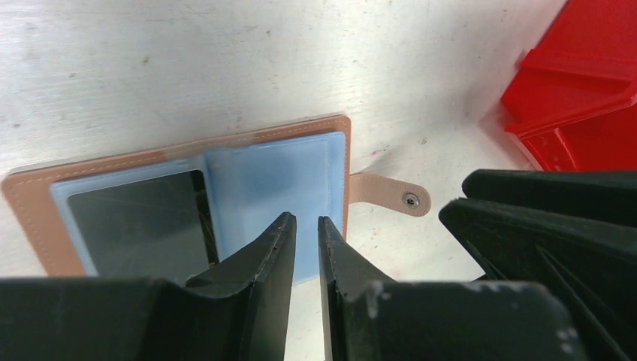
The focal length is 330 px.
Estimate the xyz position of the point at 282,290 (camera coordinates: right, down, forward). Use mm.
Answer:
(-11, 35, 109)

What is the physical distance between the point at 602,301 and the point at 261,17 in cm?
17.1

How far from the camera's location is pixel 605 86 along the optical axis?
19.9cm

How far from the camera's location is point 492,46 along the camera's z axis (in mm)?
226

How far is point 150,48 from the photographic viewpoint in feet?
0.43

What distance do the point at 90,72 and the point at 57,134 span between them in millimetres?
28

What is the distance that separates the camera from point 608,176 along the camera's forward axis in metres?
0.13

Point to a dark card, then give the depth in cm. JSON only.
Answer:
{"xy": [135, 226], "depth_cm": 15.2}

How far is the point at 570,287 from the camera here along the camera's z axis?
0.11m

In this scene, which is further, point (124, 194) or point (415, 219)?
point (415, 219)

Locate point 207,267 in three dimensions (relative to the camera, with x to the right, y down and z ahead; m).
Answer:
(-0.060, 0.045, 0.178)

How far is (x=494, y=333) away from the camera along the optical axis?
29mm

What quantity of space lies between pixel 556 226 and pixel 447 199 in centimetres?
17.2

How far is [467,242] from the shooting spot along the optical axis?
0.446ft

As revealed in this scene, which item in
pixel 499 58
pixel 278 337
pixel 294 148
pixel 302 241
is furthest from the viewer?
pixel 499 58

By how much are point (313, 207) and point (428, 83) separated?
0.362 ft

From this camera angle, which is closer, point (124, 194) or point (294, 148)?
point (124, 194)

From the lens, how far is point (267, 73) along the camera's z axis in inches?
6.22
